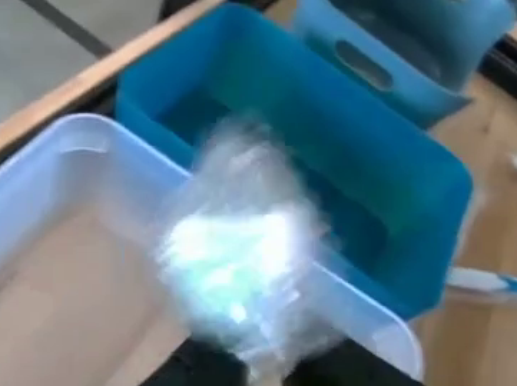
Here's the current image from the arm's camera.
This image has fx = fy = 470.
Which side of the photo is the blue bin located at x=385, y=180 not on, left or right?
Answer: left
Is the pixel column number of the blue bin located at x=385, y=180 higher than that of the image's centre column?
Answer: yes
